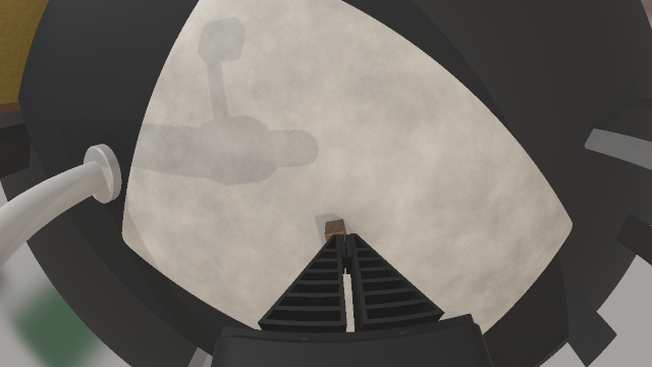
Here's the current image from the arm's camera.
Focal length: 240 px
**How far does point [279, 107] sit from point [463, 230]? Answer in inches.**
10.2 inches

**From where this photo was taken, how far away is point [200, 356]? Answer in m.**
1.112 metres

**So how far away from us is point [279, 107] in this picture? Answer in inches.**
8.9 inches

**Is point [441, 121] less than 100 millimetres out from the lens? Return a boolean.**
false

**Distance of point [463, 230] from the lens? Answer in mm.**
259 millimetres

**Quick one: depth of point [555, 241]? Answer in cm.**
26.4 centimetres

